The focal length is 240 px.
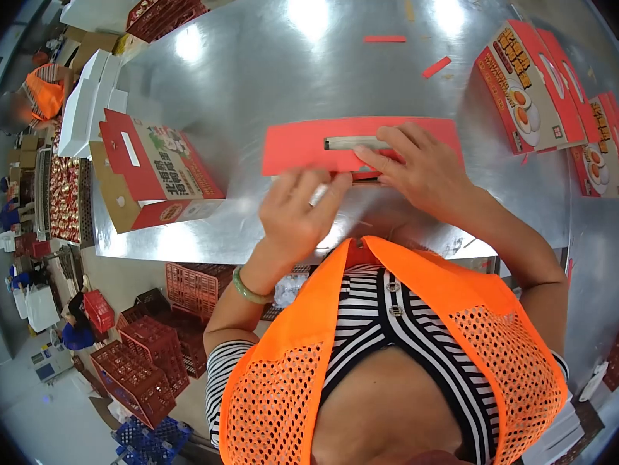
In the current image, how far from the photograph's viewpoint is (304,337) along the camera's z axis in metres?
0.208

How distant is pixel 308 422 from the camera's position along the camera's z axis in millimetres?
143

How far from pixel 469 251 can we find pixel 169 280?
1.551 meters

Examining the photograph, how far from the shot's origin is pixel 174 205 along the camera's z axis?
0.426 metres

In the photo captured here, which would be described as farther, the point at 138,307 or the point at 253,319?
the point at 138,307

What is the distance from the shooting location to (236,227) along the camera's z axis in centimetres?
59.6

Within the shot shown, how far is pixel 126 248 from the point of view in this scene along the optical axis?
2.278 ft

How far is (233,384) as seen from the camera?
0.195 metres

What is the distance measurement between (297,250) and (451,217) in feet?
0.614

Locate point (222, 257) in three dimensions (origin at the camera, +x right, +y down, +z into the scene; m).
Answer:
(-0.239, 0.068, 0.621)

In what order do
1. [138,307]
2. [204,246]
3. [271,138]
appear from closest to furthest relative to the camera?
1. [271,138]
2. [204,246]
3. [138,307]

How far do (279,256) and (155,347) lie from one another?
1.115 m

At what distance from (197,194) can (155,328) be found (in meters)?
1.029

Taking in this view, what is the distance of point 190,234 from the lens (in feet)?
2.063

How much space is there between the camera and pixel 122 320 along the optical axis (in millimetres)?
1195

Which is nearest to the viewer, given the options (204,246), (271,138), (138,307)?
(271,138)

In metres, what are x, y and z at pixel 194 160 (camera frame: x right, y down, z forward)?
(-0.312, -0.195, 0.567)

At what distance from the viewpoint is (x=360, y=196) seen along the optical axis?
530 mm

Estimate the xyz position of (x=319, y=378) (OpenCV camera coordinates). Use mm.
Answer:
(8, 123, 173)

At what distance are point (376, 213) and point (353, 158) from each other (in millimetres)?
252

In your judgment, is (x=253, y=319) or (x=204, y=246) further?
(x=204, y=246)

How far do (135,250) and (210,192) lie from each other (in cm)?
43.4
